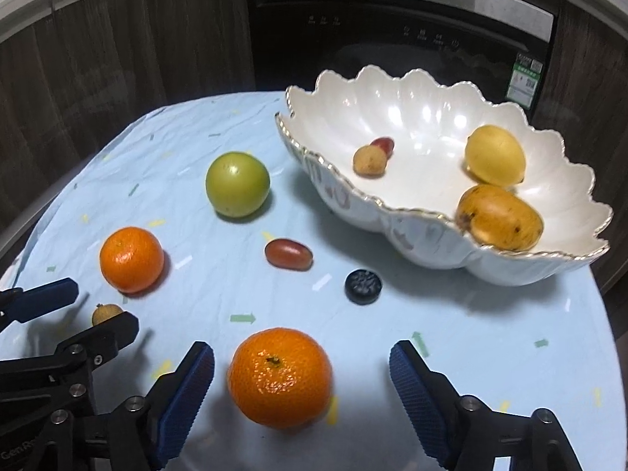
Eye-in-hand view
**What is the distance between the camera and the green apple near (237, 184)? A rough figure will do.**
19 centimeters

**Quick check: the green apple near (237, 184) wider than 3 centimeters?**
yes

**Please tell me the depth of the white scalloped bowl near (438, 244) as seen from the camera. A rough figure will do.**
12 centimeters

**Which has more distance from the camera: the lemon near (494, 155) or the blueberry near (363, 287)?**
the lemon

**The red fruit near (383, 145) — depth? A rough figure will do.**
23 centimeters

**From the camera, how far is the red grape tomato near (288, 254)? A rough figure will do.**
18 centimeters

